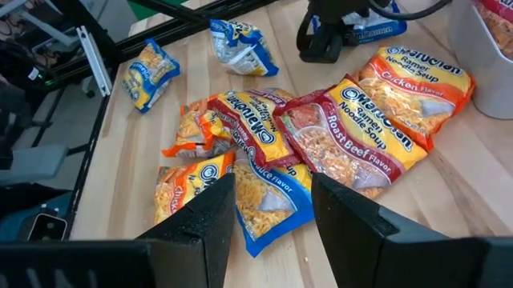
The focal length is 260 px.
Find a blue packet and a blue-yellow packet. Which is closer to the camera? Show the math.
Blue packet: pixel (377, 27), depth: about 38.3 cm
Blue-yellow packet: pixel (154, 68), depth: about 48.7 cm
Comparison: 38.3 < 48.7
Closer to the camera: blue packet
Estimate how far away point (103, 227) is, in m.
0.364
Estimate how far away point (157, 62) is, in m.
0.492
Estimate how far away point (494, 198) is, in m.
0.241
